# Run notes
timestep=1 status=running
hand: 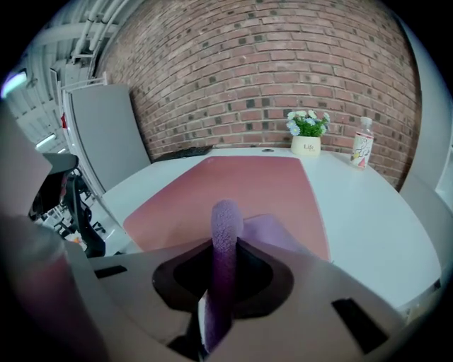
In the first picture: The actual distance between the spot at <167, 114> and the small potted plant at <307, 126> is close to eighty-five centimetres.
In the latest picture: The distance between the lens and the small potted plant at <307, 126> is thirty-one centimetres.
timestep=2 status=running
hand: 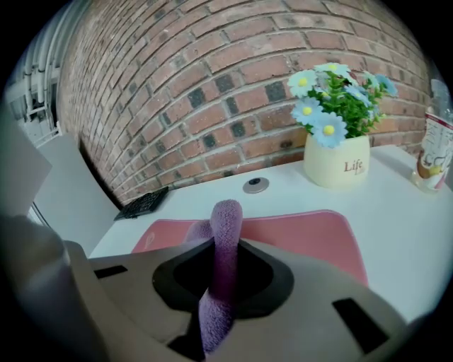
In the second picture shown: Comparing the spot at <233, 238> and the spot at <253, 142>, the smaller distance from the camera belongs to the spot at <233, 238>.
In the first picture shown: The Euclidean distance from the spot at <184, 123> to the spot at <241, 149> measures forty-four centimetres.
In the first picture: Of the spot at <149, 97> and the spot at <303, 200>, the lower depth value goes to the spot at <303, 200>.
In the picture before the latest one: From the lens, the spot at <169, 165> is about fifty-three centimetres away.
